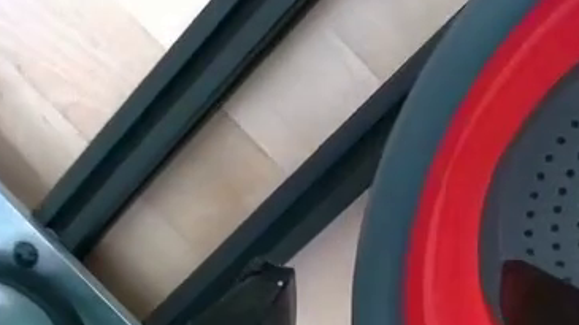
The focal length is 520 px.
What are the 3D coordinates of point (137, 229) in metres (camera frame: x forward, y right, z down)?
(0.196, -0.055, 0.025)

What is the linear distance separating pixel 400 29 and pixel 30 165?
140 millimetres

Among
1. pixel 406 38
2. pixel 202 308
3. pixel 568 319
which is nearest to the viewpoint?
pixel 568 319

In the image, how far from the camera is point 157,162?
7.08 inches

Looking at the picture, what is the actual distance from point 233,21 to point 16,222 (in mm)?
100

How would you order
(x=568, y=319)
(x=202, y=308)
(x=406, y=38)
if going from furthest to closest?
(x=202, y=308), (x=406, y=38), (x=568, y=319)

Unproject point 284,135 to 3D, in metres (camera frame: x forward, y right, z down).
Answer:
(0.179, -0.001, -0.009)

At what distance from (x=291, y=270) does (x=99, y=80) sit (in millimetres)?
115

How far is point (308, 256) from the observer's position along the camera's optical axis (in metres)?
0.187

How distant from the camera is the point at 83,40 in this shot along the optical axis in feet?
0.601

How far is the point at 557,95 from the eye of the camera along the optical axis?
14.5cm

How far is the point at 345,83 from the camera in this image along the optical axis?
0.560ft

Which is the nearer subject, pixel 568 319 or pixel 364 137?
pixel 568 319

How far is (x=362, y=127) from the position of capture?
0.528 ft

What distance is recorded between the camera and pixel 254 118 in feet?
0.591

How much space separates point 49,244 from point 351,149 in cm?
10.6

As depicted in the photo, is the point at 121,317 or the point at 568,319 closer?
the point at 568,319

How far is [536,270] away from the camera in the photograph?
3.65 inches

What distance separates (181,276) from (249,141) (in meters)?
0.057

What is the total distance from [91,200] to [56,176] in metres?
0.022

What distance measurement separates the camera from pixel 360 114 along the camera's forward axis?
16.1 cm

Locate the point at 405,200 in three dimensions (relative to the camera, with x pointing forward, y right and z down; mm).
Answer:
(109, 25, 8)
